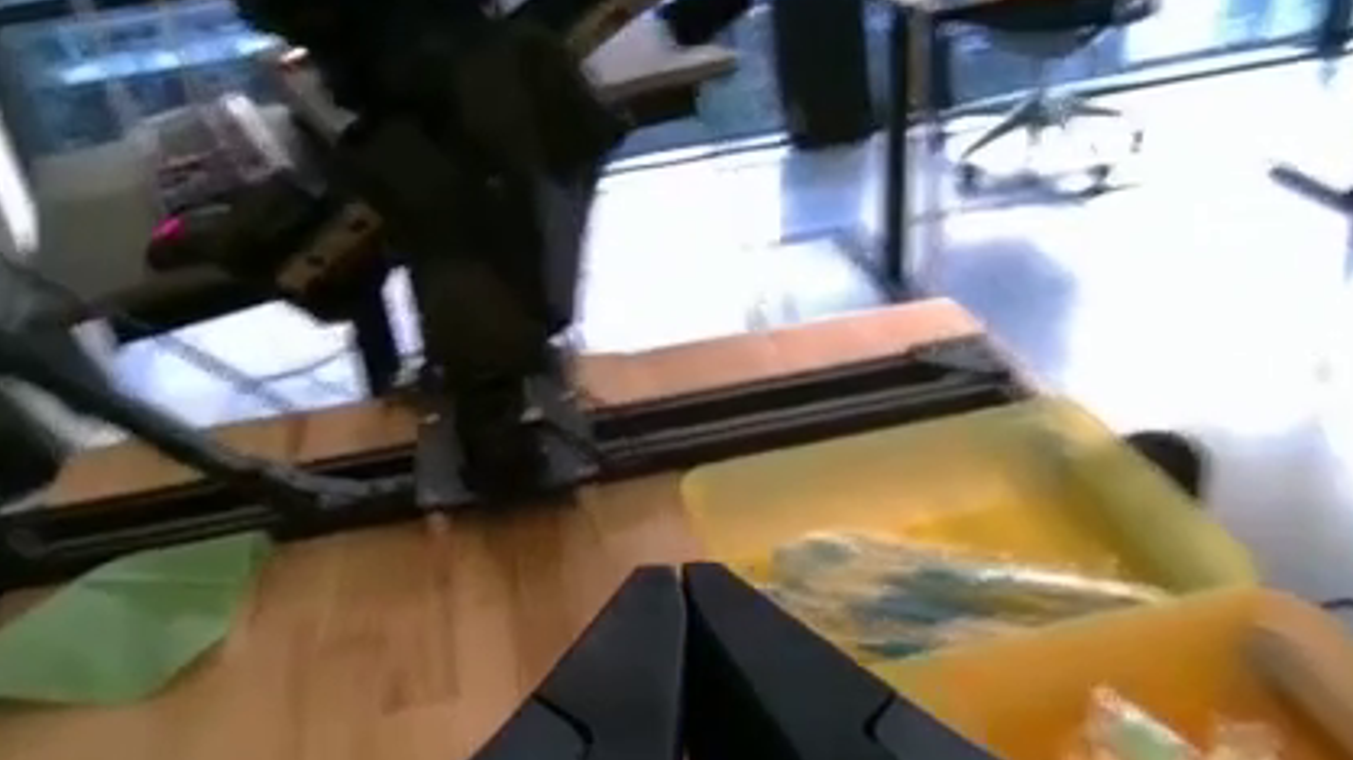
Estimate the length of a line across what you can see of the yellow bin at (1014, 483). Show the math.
Real size ≈ 27.9 cm
Edge pixels: (684, 483), (1189, 498)
Size in the image = sqrt((1189 - 684)^2 + (498 - 483)^2) = 505 px
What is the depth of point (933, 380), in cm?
79.2
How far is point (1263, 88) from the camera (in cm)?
372.7
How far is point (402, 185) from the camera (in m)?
0.299
